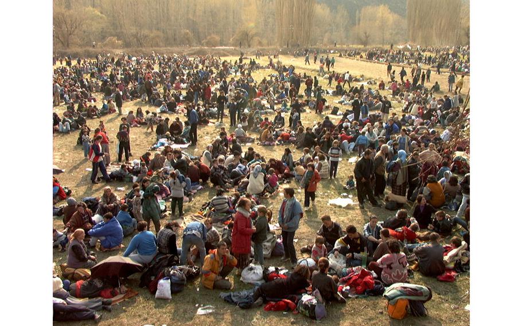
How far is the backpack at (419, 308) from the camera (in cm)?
641.8
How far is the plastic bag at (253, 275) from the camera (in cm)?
739.1
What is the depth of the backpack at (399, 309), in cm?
633.2
